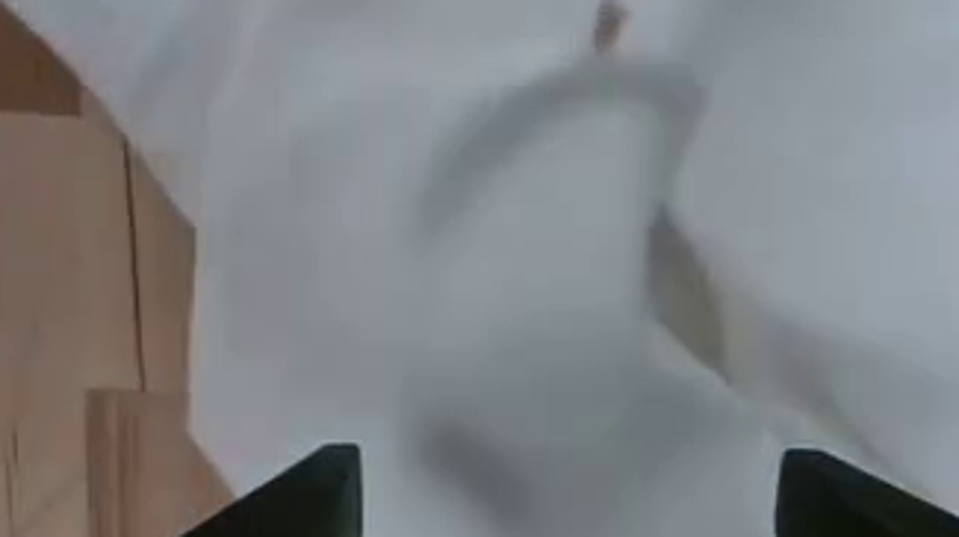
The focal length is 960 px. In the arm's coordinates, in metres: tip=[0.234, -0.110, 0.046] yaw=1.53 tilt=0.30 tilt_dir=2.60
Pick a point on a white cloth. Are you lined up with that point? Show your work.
White cloth: at (553, 246)
Spot straight below the gripper: (520, 449)
Offset right in the image ≈ 0.004 m
Offset up in the image ≈ 0.030 m
Image right, in the arm's axes = (cos(yaw), sin(yaw)) = (cos(1.53), sin(1.53)) = (0.041, 0.999)
Image up, in the arm's axes = (-sin(yaw), cos(yaw)) = (-0.999, 0.041)
Move = offset right * image right + offset up * image up = 0.004 * (0.041, 0.999) + 0.030 * (-0.999, 0.041) = (-0.030, 0.005) m
Goal = tip + move = (0.234, -0.110) + (-0.030, 0.005) = (0.204, -0.105) m
Distance to move = sqrt((-0.030)^2 + 0.005^2) = 0.030 m
Lined up (within 0.02 m)? 0.030 >= 0.02, so no
